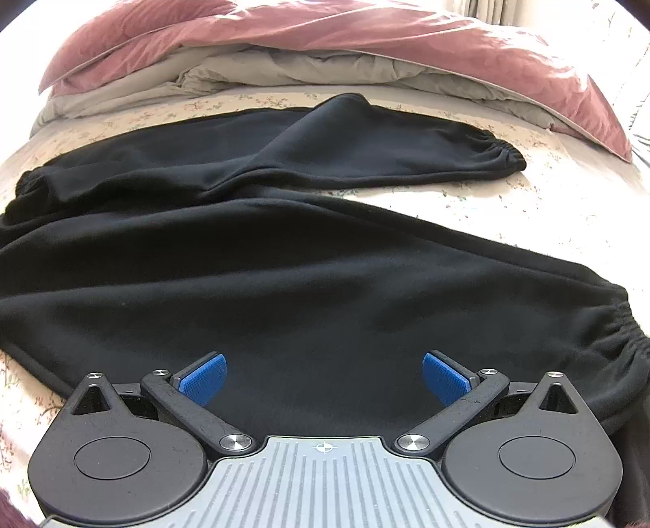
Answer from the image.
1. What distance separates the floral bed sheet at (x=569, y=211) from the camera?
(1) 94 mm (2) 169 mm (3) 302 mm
(3) 302 mm
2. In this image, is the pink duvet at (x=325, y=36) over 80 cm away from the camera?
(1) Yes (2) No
(2) No
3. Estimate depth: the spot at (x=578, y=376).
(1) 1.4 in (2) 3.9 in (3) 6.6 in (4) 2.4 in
(3) 6.6 in
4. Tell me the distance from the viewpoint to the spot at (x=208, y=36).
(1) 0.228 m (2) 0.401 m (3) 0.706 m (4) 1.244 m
(2) 0.401 m
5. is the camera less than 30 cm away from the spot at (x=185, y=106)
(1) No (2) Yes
(1) No
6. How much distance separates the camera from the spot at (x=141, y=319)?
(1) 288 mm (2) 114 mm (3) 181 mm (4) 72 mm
(3) 181 mm
